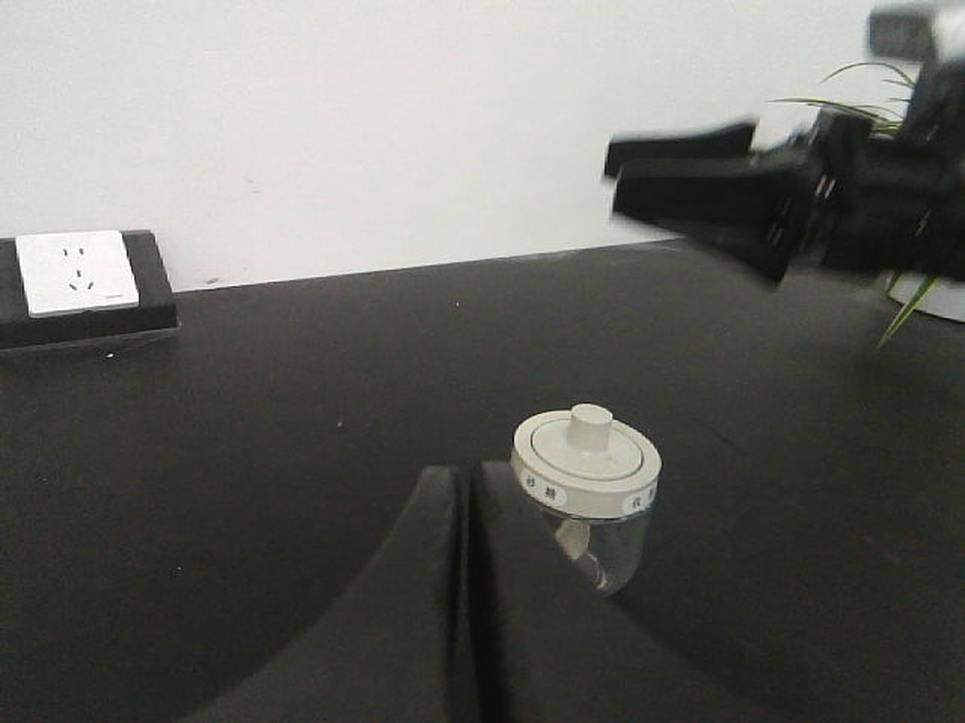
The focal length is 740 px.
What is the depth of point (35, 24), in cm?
61.2
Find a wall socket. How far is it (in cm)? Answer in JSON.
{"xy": [76, 271], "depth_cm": 65.0}
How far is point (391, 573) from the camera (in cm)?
8.3
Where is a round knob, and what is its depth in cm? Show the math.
Location: (588, 433)
Edge pixels: (585, 451), (593, 405)
Apparent span = sqrt((593 - 585)**2 + (451 - 405)**2) = 47 px
Real span ~ 2.6 cm
Depth = focal length * real span / apparent span = 740 * 2.6 / 47 = 40.9 cm
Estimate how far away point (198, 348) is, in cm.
64.7
